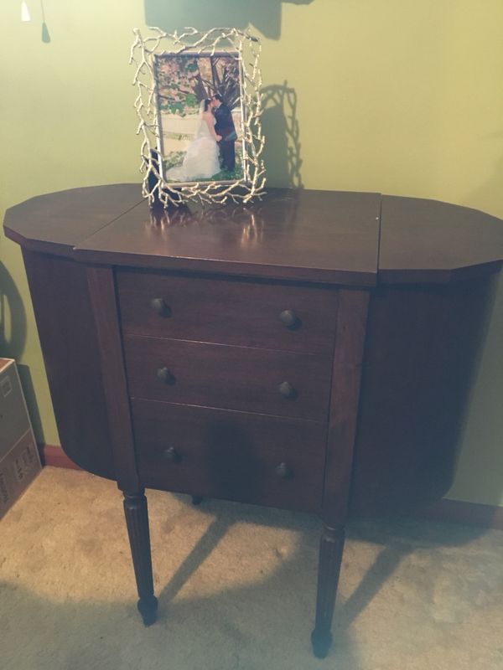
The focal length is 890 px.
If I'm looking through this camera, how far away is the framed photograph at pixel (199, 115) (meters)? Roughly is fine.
It's 1.32 meters away.

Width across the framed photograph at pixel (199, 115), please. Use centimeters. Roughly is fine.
roughly 18 centimeters

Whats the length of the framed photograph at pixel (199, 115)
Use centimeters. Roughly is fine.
close to 26 centimeters

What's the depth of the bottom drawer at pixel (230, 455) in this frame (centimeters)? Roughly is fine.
Close to 127 centimeters.

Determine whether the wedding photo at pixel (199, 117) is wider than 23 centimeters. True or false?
False.

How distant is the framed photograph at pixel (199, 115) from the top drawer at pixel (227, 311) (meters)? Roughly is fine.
Estimated: 0.33 meters.

